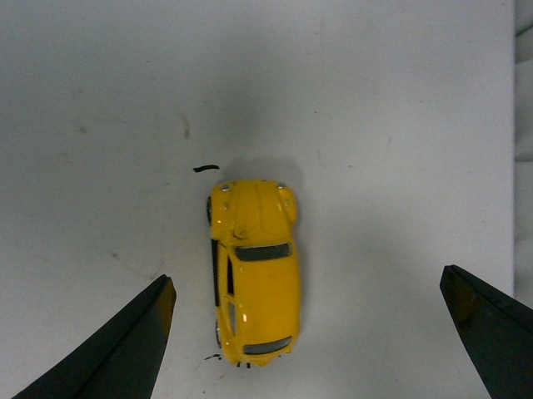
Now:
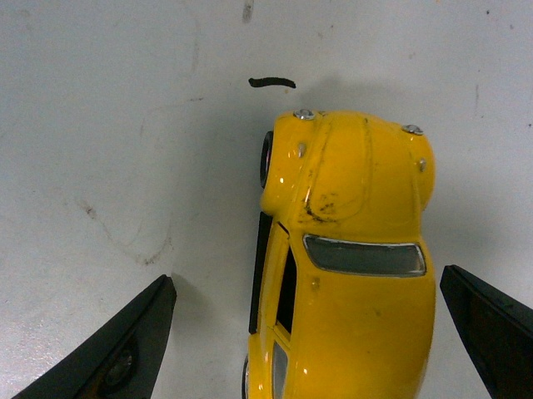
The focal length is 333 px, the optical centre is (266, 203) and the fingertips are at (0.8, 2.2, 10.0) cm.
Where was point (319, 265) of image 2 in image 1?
[242, 260]
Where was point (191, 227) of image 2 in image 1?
[174, 254]
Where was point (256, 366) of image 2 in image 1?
[222, 322]
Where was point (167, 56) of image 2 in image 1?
[146, 163]
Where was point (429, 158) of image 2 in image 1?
[291, 198]
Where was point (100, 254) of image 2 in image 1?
[124, 278]
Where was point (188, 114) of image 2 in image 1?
[162, 193]
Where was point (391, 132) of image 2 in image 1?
[269, 189]
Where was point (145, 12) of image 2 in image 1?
[131, 142]
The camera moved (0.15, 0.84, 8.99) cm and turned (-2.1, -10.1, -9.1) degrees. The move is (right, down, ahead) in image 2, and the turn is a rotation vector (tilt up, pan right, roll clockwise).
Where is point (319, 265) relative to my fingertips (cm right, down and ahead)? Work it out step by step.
Same point in image 1: (242, 260)
Lens distortion: small
Without the rotation = (242, 260) rotated by (2.1, 10.1, 9.1) degrees = (293, 248)
Parallax in x = 293 - 319 = -26 px
Pixels from centre = 293 - 266 = 27 px
Depth = (focal length * move right - pixels from centre * move ahead) / parallax = (333 * 0.15 - 27 * 8.99) / (-26) = (49.95 - 242.73) / (-26) = -192.78 / (-26) = 7.4 cm
Right of the camera = (x - centre x) * depth / focal length = (319 - 266) * 7.4 / 333 = 1.2 cm
Down from the camera = (y - centre y) * depth / focal length = (265 - 203) * 7.4 / 333 = 1.4 cm
Offset = (right, down, depth) - fingertips = (1.2, 1.4, 7.4) - (0.8, 2.2, 10.0) = (0.4, -0.8, -2.6) cm
If I closed now, would that point be between the fingertips? no
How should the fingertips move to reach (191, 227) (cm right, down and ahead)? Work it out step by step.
Same point in image 1: (174, 254)
Lens distortion: small
Without the rotation = (174, 254) rotated by (2.1, 10.1, 9.1) degrees = (229, 230)
Parallax in x = 229 - 191 = 38 px
Pixels from centre = 229 - 266 = -37 px
Depth = (focal length * move right - pixels from centre * move ahead) / parallax = (333 * 0.15 - (-37) * 8.99) / 38 = (49.95 - (-332.63)) / 38 = 382.58 / 38 = 10.1 cm
Right of the camera = (x - centre x) * depth / focal length = (191 - 266) * 10.1 / 333 = -2.3 cm
Down from the camera = (y - centre y) * depth / focal length = (227 - 203) * 10.1 / 333 = 0.7 cm
Offset = (right, down, depth) - fingertips = (-2.3, 0.7, 10.1) - (0.8, 2.2, 10.0) = (-3.1, -1.5, 0.1) cm
If I closed now, would that point be between the fingertips? maybe
